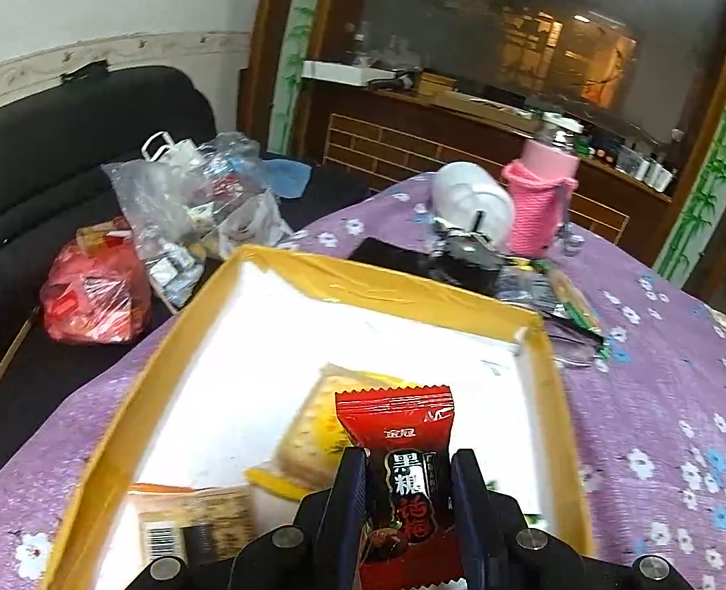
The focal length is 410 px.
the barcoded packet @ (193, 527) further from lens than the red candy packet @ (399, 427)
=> Yes.
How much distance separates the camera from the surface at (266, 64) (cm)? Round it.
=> ~135 centimetres.
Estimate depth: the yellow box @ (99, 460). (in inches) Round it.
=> ~6 inches.
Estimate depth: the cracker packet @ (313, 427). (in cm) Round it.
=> ~21 centimetres.
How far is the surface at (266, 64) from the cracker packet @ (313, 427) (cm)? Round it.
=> ~153 centimetres.
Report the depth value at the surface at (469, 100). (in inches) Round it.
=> ~43 inches.
